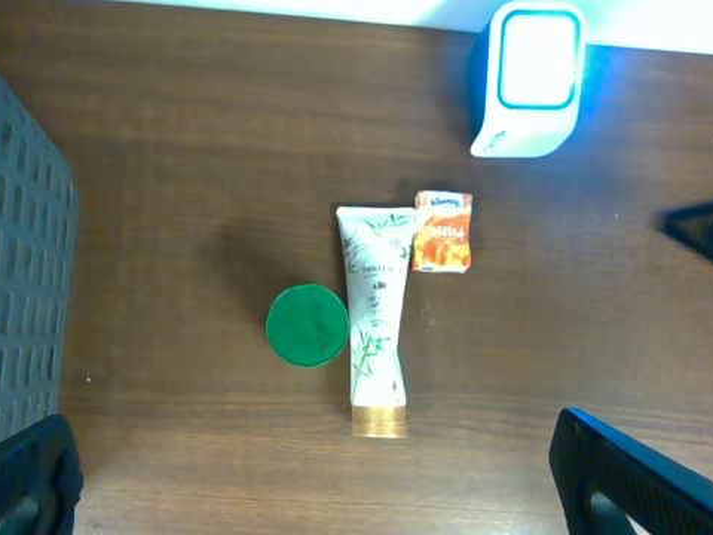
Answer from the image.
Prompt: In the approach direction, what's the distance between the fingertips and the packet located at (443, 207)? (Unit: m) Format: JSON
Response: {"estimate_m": 0.367}

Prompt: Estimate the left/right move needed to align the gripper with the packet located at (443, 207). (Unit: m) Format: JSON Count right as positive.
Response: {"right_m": 0.118}

